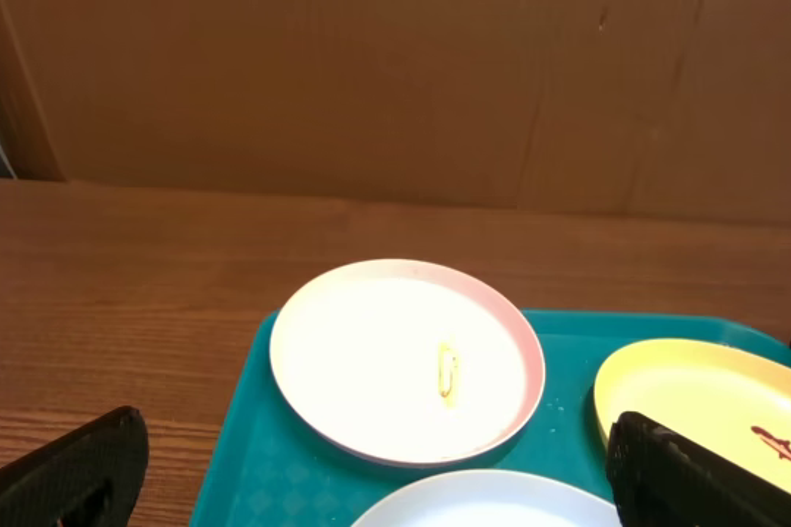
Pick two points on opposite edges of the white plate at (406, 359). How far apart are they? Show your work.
True size ≈ 18.2 cm
Opposite edges: (271, 363), (544, 363)
Apparent size = 544 - 271 = 273 px
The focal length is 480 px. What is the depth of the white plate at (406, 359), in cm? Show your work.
Distance = focal length · true size / apparent size = 480 · 18.2 / 273 = 32.0 cm
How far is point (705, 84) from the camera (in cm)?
52.3
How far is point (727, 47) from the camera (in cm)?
50.2
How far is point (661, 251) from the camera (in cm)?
53.2
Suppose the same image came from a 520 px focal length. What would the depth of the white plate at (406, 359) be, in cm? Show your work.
Distance = focal length · true size / apparent size = 520 · 18.2 / 273 = 34.7 cm
